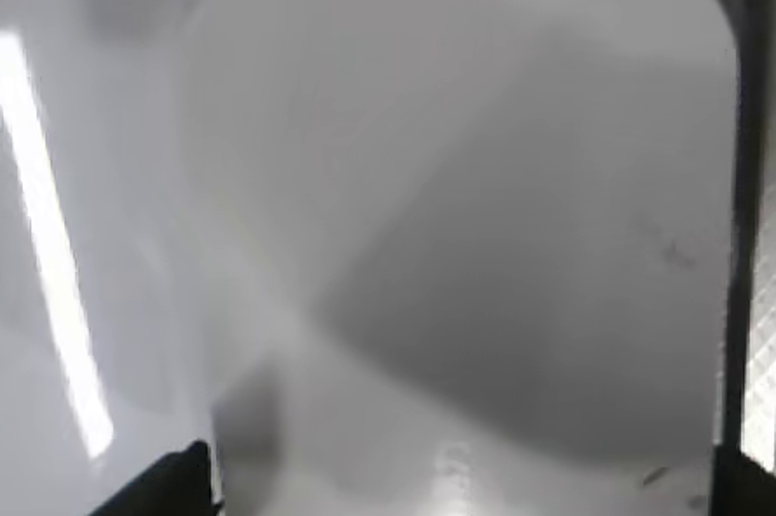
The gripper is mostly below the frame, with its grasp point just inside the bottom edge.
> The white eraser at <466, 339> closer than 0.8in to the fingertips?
Nope
